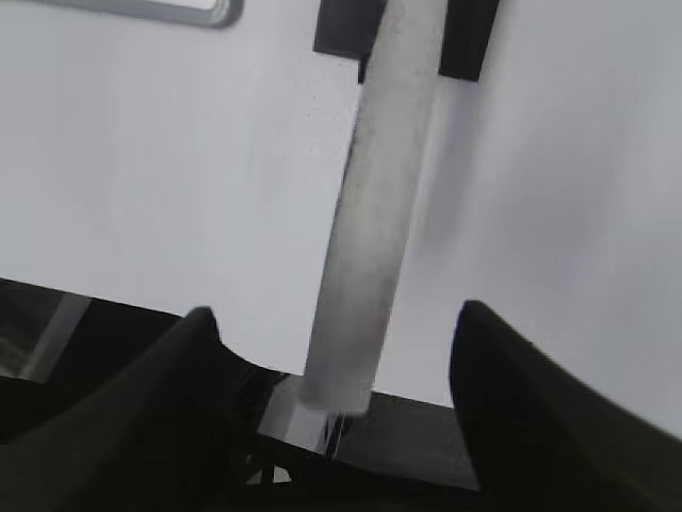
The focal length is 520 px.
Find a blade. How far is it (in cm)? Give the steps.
Position in the image: (373, 236)
Edge pixels: (339, 196), (411, 211)
Size in the image = sqrt((411 - 339)^2 + (211 - 196)^2) = 74 px
Real size: about 1.8 cm
Distance = focal length * real size / size in the image = 520 * 1.8 / 74 = 12.6 cm
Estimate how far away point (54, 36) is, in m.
0.26
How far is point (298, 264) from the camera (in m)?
0.29
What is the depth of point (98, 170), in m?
0.28
